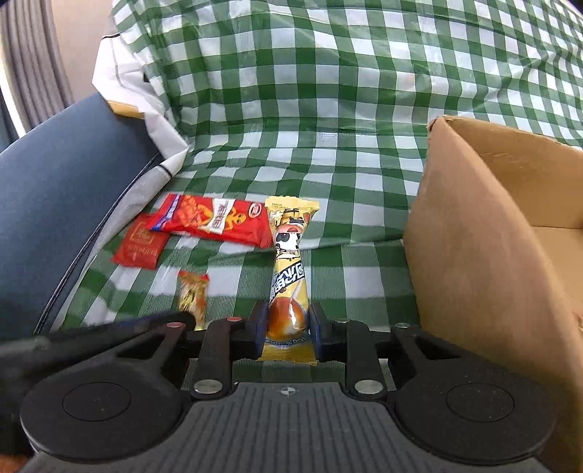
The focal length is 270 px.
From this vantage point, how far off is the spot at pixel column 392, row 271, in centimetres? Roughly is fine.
23 centimetres
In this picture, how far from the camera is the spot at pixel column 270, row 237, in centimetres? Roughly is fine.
27 centimetres
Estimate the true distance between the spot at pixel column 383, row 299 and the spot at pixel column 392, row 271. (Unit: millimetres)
32 millimetres
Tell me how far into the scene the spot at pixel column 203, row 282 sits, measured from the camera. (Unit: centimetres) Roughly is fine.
23 centimetres
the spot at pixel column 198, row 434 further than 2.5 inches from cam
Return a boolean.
false
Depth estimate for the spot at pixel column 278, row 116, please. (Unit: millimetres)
409 millimetres
